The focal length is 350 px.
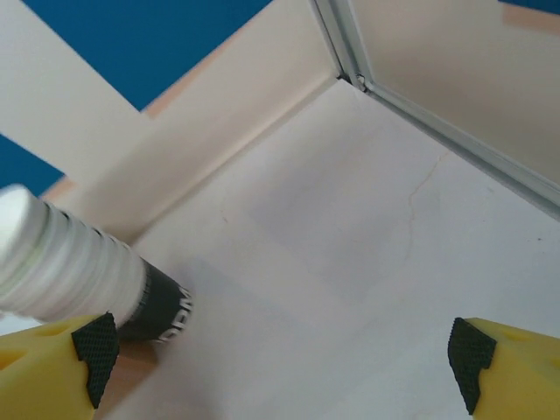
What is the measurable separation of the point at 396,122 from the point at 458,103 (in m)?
0.066

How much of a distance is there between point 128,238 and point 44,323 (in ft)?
0.860

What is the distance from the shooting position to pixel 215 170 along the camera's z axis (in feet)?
1.734

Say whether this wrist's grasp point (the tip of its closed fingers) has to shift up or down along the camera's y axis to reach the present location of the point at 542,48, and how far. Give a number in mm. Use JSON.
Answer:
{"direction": "up", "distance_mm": 149}

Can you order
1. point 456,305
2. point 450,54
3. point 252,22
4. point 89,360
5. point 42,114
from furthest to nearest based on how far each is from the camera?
1. point 252,22
2. point 42,114
3. point 450,54
4. point 456,305
5. point 89,360

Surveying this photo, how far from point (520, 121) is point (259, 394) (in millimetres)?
342

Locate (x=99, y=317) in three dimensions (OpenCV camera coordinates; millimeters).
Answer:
(-46, 27, 87)

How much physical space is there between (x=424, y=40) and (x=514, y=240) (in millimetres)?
214

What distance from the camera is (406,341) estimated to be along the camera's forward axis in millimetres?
277

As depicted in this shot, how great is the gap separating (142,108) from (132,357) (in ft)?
0.949

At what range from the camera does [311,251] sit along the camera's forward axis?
14.22 inches

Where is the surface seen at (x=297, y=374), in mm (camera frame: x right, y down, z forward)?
(17, 146, 304)

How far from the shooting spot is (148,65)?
1.311 ft

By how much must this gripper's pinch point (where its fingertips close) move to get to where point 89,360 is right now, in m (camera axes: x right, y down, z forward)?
(-0.047, 0.003, -0.011)

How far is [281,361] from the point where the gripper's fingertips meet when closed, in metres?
0.247

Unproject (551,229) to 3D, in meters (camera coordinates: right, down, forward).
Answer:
(0.217, 0.016, 0.270)

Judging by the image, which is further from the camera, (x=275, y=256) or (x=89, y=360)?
(x=275, y=256)

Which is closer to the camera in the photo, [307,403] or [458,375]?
[458,375]

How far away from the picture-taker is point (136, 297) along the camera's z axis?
310 mm

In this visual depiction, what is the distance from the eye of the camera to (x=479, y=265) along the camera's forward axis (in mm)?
280

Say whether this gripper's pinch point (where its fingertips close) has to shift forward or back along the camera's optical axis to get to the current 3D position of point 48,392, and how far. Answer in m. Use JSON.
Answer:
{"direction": "back", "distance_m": 0.025}

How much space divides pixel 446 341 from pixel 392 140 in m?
0.217

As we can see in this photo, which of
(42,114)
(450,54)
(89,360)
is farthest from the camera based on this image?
(42,114)

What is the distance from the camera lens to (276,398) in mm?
302

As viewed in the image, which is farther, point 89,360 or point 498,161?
point 498,161

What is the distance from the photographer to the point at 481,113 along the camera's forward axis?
345mm

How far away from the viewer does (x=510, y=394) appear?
0.231ft
